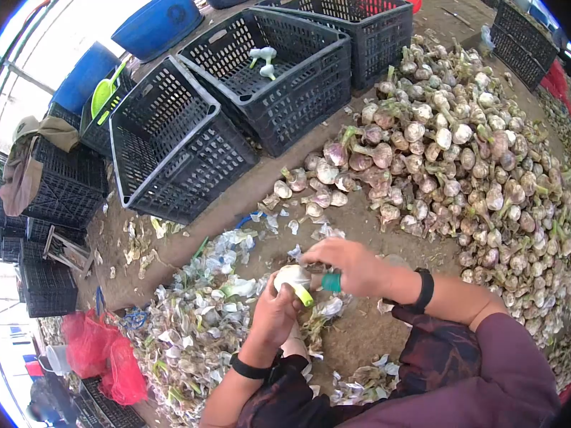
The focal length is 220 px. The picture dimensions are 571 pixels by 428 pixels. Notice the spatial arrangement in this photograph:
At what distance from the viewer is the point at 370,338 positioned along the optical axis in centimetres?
53.3

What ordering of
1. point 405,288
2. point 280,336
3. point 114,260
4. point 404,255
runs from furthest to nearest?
point 114,260 → point 404,255 → point 280,336 → point 405,288

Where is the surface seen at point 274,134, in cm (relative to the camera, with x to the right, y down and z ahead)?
(-2.6, -18.2, 48.2)

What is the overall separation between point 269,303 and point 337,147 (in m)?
0.41

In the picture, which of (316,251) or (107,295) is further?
(107,295)

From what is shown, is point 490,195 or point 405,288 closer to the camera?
point 405,288

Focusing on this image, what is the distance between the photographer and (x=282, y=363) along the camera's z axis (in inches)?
11.84

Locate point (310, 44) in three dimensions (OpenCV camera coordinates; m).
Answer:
(0.067, -0.457, 0.461)

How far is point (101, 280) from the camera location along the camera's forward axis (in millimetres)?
640

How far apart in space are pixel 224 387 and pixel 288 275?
212mm

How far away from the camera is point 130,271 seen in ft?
2.01

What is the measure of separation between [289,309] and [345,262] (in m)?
0.12

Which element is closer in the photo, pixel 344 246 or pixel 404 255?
pixel 344 246

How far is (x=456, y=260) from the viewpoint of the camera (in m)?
0.52

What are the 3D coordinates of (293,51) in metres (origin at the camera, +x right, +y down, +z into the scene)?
(0.025, -0.501, 0.540)

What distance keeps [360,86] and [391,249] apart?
47.8 centimetres

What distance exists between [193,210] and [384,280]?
1.634ft

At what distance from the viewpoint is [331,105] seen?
53.9cm

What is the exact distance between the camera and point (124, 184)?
0.40 metres

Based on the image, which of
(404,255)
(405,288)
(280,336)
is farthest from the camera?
(404,255)

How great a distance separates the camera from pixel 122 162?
440 mm

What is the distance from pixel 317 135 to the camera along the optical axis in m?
0.59

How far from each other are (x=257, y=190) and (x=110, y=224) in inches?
25.65
